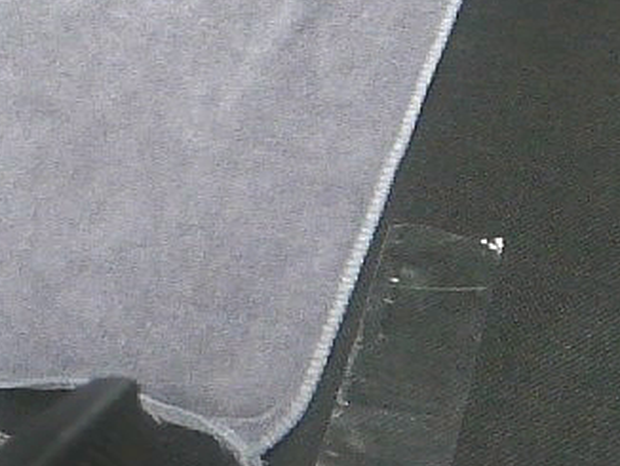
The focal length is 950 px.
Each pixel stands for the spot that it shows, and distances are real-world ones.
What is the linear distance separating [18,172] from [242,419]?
0.456ft

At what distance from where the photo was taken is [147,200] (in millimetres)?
383

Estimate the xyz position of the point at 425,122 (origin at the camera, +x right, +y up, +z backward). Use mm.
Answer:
(47, 45, -385)

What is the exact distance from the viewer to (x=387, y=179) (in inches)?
14.79

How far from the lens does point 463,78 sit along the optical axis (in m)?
0.392

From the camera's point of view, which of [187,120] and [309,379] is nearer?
[309,379]

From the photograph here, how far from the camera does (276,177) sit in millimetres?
382

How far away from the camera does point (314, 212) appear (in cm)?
37.3

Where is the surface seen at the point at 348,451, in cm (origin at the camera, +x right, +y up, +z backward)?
(1.4, -7.6, -33.3)

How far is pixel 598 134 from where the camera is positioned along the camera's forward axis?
373 mm

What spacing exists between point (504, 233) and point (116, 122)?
16.5 cm

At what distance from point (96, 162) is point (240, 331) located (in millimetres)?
96

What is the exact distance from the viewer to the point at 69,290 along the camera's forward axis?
1.218 ft

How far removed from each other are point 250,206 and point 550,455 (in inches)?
5.80

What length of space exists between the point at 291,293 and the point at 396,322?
41mm

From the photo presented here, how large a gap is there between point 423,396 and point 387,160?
9.7 cm

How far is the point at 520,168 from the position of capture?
371 mm

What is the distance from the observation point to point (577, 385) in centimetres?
33.3

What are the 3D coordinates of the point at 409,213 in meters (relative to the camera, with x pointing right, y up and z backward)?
(0.039, 0.007, -0.368)
